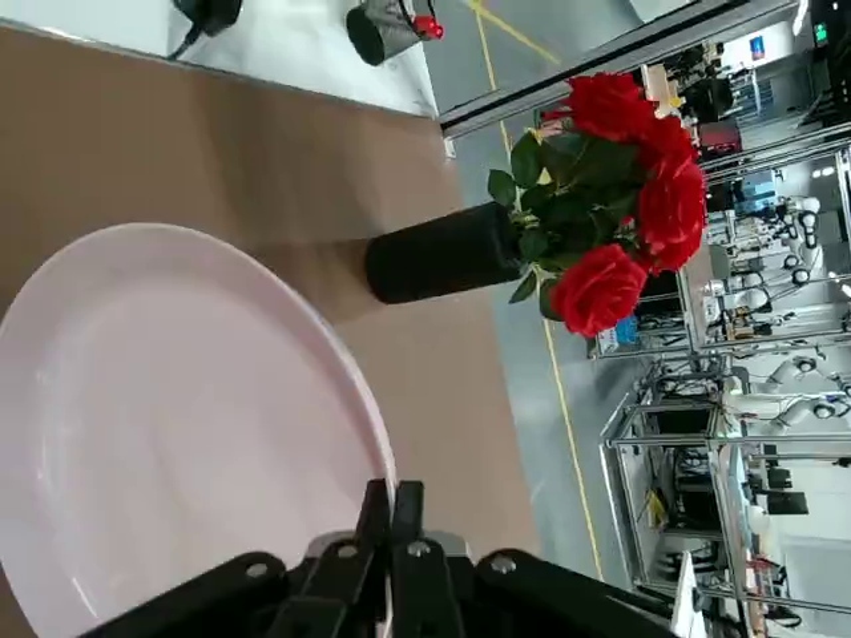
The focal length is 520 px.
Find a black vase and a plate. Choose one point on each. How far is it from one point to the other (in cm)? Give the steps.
Black vase: at (459, 251), depth ≈ 58.9 cm
Plate: at (190, 422), depth ≈ 18.5 cm
Offset across the image ≈ 16.8 cm
Depth offset = 58.9 − 18.5 = 40.4 cm
Distance = √(offset across the image² + depth offset²) = √(16.8² + 40.4²) = 43.8 cm
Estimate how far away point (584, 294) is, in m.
0.486
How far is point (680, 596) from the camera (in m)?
1.907
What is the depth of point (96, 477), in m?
0.192
